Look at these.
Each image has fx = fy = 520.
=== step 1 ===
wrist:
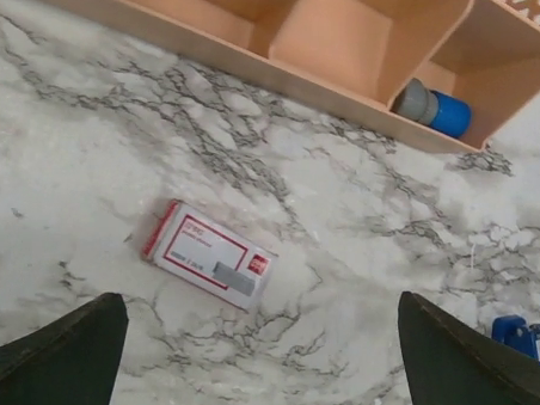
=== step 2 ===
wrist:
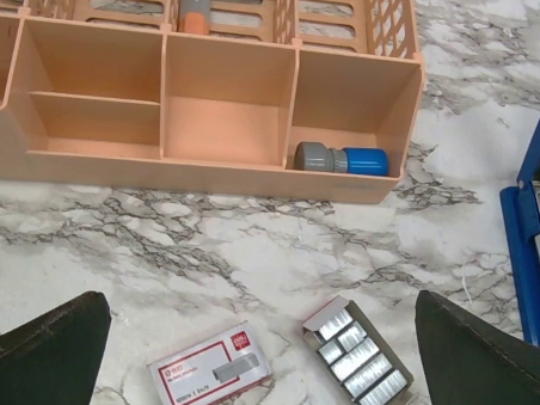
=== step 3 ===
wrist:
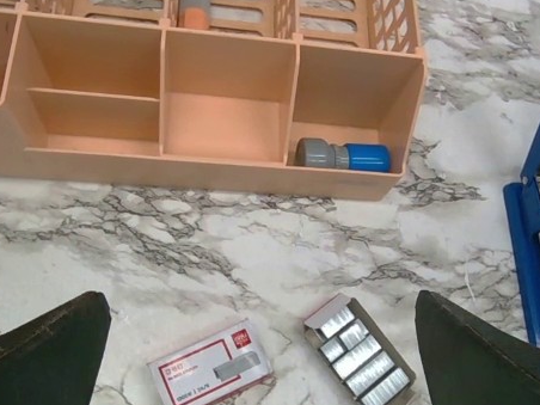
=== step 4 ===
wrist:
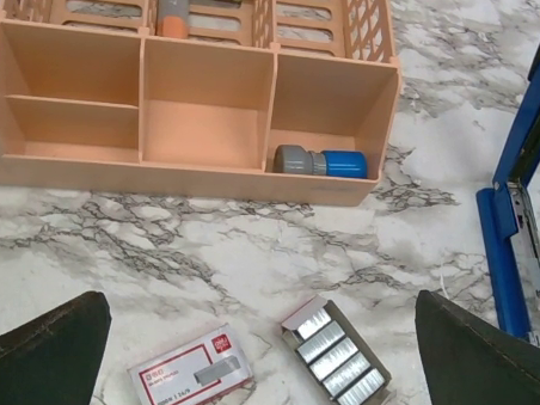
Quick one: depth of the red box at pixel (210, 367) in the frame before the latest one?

It's about 314 millimeters away.

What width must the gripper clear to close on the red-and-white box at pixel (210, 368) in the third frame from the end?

Probably around 37 millimeters.

